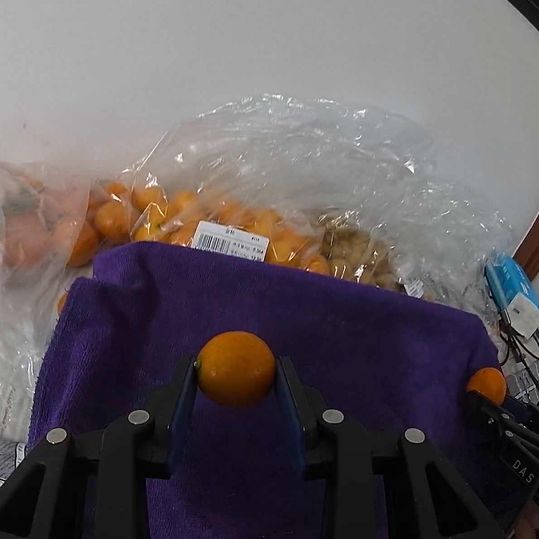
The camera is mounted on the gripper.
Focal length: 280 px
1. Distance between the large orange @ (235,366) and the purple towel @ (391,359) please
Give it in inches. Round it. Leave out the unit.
6
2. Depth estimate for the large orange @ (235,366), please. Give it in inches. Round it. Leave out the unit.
4
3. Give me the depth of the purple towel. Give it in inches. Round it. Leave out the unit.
8
